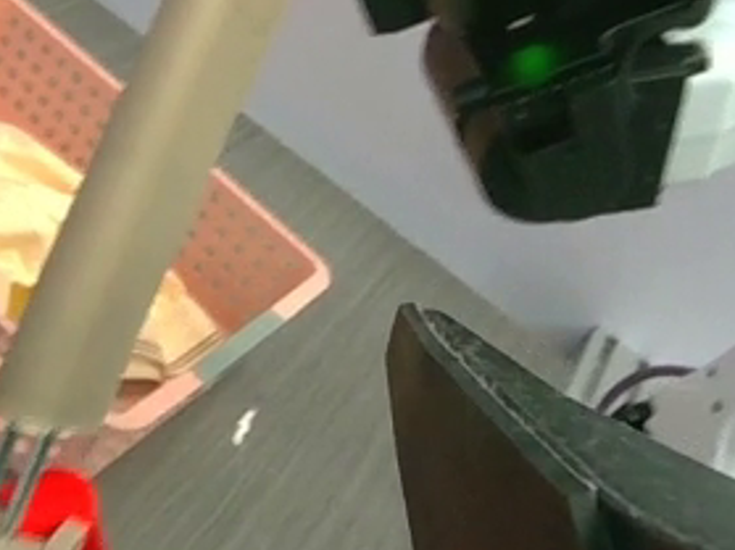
### How do the spot at (119,477) and the spot at (206,101) compare, which is closer to the camera?
It's the spot at (206,101).

### Quick one: depth of the spot at (517,82)?
About 13.8 inches.

### From the camera's point of view, is the spot at (338,306) or the spot at (580,103) farther away?
The spot at (338,306) is further.

### Find how much deeper the spot at (575,285) is than the spot at (372,488) in this image.
The spot at (575,285) sits 9.8 inches further back.

